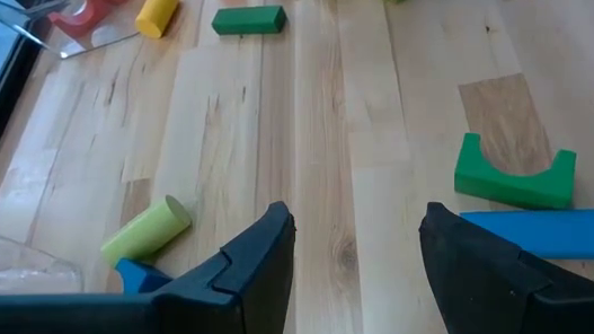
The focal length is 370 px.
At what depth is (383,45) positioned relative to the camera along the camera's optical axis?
0.309 meters

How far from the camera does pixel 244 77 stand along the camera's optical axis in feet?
1.146

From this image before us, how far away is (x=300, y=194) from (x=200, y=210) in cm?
8.5

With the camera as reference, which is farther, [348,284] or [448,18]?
[448,18]

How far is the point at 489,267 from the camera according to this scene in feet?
0.215

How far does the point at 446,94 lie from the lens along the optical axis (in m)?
0.267

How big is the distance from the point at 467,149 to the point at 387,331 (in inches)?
4.66

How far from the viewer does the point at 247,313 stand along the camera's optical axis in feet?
0.207

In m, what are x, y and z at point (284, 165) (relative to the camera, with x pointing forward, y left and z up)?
(0.290, 0.009, 0.001)

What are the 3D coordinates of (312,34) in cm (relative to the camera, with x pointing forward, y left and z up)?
(34.4, -1.5, 12.6)

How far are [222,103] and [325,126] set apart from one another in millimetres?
108

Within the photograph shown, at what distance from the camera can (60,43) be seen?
470 mm

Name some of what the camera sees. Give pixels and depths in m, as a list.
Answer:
- light green cylinder [147, 229]: 0.276 m
- green arch block [511, 187]: 0.198 m
- blue bar [539, 233]: 0.193 m
- yellow cylinder [158, 7]: 0.411 m

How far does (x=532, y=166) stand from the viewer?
0.224m

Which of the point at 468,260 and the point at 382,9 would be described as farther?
the point at 382,9

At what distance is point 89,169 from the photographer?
365 mm

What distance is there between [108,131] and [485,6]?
37.2cm

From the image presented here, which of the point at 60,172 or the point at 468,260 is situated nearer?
the point at 468,260
